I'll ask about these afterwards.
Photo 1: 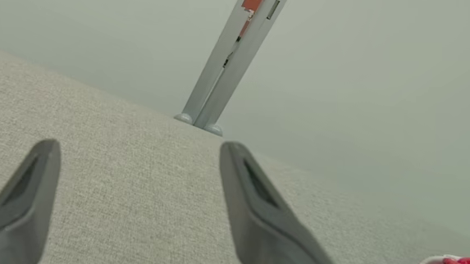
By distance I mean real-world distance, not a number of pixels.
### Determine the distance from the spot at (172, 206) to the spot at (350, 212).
Straight line: 0.222 m.

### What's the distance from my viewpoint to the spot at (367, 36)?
That's 0.780 m.

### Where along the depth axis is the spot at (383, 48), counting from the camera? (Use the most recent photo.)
It's roughly 0.798 m from the lens.

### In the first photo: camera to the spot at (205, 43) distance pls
Close to 0.736 m.

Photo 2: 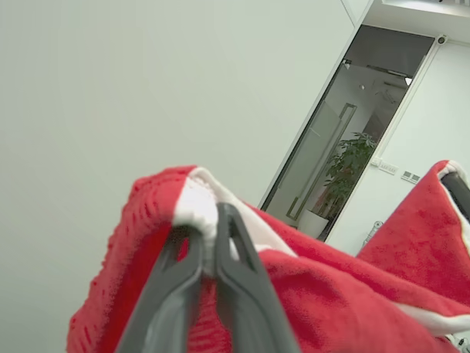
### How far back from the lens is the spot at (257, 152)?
It's roughly 1.041 m from the lens.

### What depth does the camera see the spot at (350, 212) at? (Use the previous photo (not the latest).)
The spot at (350, 212) sits about 0.451 m away.

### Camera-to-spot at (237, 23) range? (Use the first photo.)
I'd estimate 0.730 m.

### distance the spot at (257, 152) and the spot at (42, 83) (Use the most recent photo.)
About 0.608 m.

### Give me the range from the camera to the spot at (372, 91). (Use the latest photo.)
4.701 m or so.

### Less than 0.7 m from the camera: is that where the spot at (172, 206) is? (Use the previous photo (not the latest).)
Yes.

